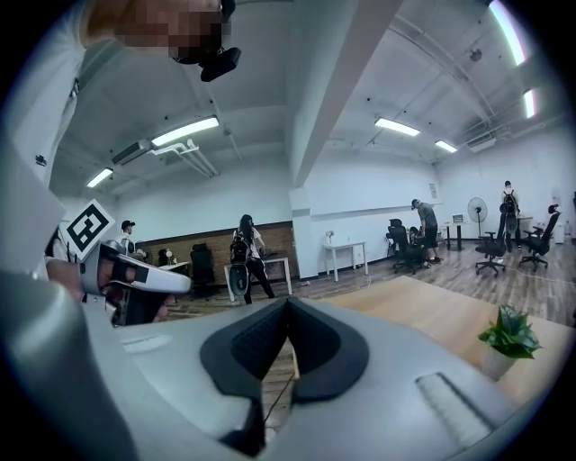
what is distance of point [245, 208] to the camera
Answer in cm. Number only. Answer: 292.6
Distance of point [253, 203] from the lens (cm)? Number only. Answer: 294.3
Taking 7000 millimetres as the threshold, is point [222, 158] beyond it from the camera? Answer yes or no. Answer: no
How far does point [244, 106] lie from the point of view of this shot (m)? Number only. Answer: 1.685
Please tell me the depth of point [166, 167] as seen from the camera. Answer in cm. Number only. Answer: 254.9
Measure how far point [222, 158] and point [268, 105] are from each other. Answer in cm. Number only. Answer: 170.2
